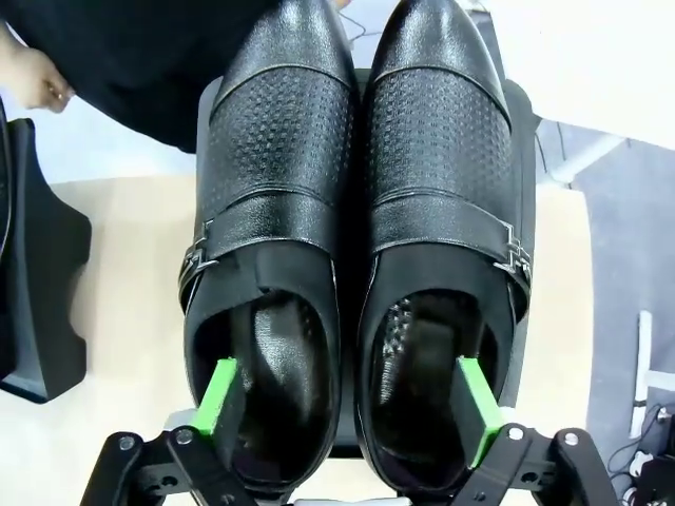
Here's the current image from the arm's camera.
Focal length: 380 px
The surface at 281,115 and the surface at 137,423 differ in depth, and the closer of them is the surface at 281,115.
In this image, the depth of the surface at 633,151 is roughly 1.105 metres.
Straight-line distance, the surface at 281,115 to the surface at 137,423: 0.308 metres.
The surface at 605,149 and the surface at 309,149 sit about 0.642 metres from each other.
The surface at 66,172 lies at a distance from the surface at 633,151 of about 2.165 metres.
